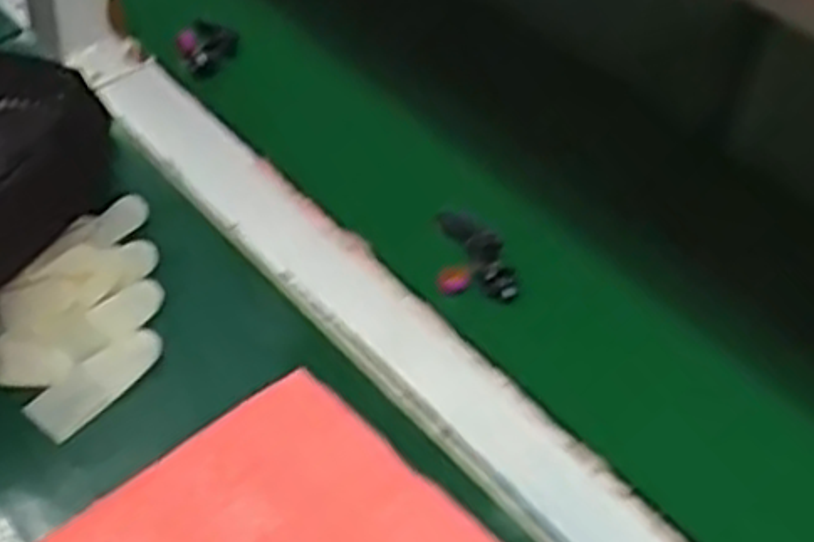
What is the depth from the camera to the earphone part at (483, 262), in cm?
49.9
